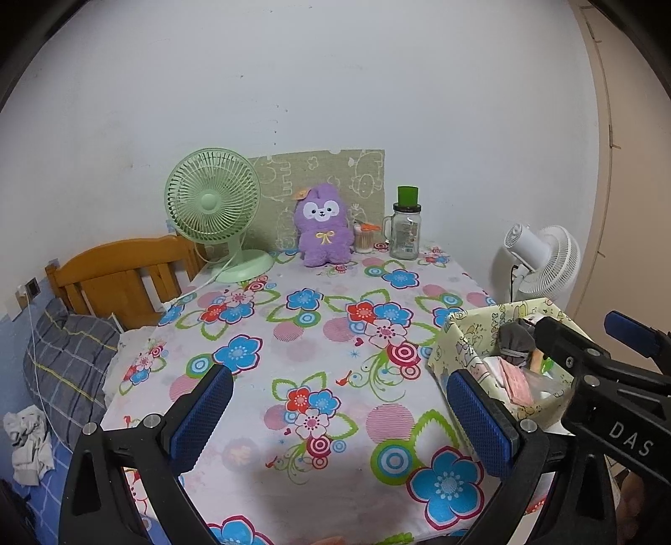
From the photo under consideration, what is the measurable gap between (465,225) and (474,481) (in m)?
0.765

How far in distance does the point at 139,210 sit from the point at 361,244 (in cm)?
72.9

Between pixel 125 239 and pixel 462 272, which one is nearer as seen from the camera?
pixel 462 272

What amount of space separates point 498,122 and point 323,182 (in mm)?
621

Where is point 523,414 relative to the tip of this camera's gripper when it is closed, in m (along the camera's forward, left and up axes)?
(0.027, -0.155, -0.067)

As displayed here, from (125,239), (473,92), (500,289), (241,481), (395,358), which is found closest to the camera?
(241,481)

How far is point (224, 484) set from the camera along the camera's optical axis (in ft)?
0.654

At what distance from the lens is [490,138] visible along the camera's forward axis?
0.613m

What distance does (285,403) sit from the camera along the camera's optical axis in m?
0.301

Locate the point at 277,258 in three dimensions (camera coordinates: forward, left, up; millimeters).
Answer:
(697, 168, 94)

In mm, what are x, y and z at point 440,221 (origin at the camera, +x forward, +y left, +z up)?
(752, -321, 227)

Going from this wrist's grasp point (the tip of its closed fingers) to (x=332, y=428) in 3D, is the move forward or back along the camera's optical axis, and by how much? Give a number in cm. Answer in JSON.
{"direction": "forward", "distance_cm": 13.9}

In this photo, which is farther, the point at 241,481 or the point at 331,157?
the point at 331,157

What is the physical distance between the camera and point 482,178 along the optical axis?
0.684 meters

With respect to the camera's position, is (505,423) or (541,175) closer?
(505,423)

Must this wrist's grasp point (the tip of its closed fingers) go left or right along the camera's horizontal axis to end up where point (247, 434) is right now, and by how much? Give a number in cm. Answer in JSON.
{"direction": "left", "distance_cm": 10.8}

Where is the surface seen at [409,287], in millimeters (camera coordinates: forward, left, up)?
(529, -148, 11)

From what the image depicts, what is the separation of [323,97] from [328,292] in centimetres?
52.4

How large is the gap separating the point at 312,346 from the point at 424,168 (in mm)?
601

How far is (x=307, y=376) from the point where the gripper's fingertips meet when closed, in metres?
0.228

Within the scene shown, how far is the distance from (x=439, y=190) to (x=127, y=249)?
3.384ft

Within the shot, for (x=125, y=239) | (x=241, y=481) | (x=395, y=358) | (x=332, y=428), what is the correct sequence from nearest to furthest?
(x=241, y=481) < (x=332, y=428) < (x=395, y=358) < (x=125, y=239)

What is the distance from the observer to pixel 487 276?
869 mm

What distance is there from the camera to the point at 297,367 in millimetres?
355

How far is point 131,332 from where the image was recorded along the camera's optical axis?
0.574 metres

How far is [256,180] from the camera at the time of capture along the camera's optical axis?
0.481 meters

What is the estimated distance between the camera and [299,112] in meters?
0.562
